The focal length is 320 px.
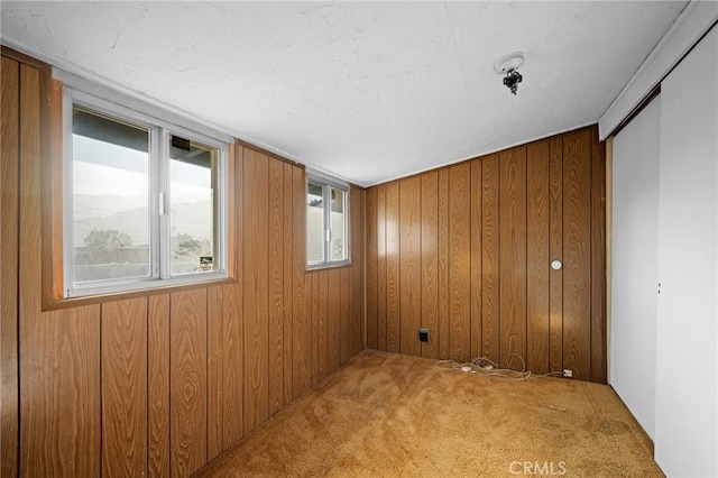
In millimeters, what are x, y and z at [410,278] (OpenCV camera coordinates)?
(614, 479, 3840)

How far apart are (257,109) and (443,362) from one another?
3.11m

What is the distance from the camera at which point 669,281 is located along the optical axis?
1.69 m

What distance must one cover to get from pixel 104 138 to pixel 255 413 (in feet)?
6.39

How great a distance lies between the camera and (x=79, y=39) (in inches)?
45.5

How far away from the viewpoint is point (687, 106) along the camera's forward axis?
1532 millimetres

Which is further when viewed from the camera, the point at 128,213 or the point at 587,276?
the point at 587,276

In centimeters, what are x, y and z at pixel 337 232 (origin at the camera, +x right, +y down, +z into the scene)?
(-25, -7, 371)

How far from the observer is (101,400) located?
144 cm

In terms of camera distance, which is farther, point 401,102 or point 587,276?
point 587,276

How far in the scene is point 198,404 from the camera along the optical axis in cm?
188

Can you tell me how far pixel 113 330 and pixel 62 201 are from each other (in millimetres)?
612

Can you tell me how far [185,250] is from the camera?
1923mm

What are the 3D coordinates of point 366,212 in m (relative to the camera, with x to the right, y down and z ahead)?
(0.09, -0.34, 4.16)

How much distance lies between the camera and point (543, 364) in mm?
3154

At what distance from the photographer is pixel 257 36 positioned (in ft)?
4.02

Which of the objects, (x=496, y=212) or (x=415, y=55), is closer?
(x=415, y=55)

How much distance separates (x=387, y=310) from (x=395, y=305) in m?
0.13

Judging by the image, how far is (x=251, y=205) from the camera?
2.30 metres

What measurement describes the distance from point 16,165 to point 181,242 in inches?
31.2

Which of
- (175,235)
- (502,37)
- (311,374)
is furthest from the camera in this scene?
(311,374)

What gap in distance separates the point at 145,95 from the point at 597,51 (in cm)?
232

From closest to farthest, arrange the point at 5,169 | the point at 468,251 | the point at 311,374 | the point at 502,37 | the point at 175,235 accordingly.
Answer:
1. the point at 5,169
2. the point at 502,37
3. the point at 175,235
4. the point at 311,374
5. the point at 468,251
